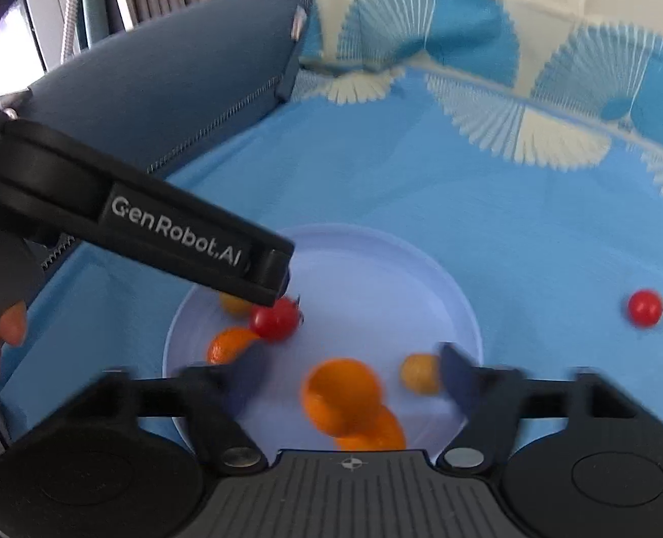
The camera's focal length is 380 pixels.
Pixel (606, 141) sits 0.36 metres from the camera.
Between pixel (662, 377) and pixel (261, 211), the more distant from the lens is pixel (261, 211).
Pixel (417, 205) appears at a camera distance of 0.33 metres.
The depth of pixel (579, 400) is 0.07 metres.
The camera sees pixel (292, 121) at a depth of 0.43 metres.
